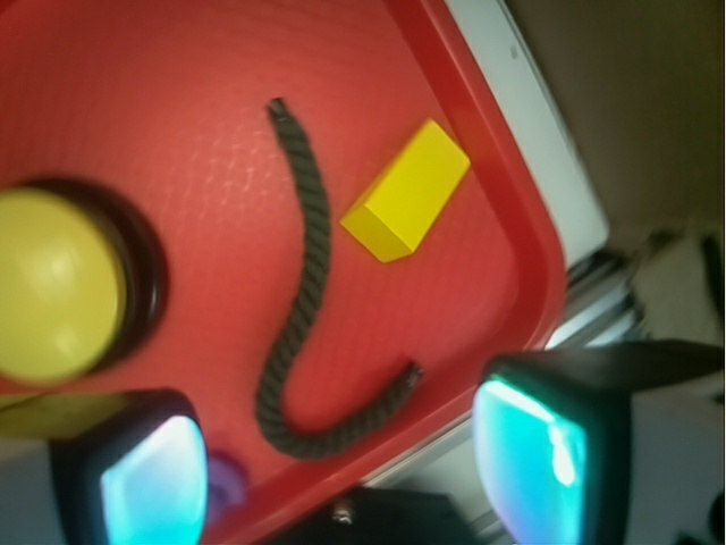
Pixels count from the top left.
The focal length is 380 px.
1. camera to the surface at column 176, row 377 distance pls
Maybe 19 cm.
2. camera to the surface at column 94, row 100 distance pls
Maybe 17 cm.
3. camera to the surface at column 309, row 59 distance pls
Maybe 18 cm.
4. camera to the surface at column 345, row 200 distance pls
Maybe 19 cm.
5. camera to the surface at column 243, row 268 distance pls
Maybe 19 cm.
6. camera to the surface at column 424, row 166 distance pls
Maybe 18 cm.
